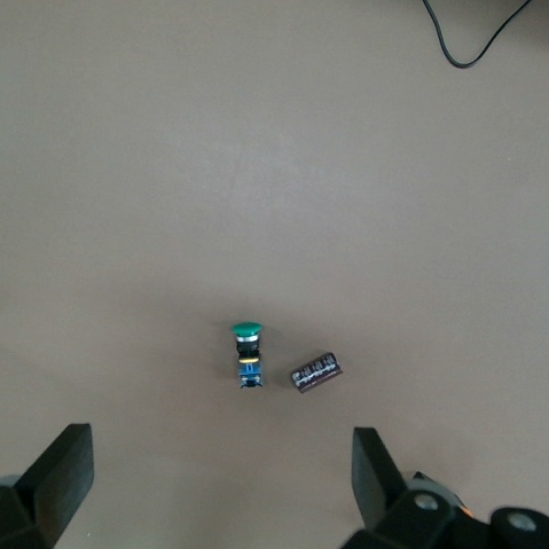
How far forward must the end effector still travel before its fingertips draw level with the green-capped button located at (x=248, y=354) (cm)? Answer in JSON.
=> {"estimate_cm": 39}
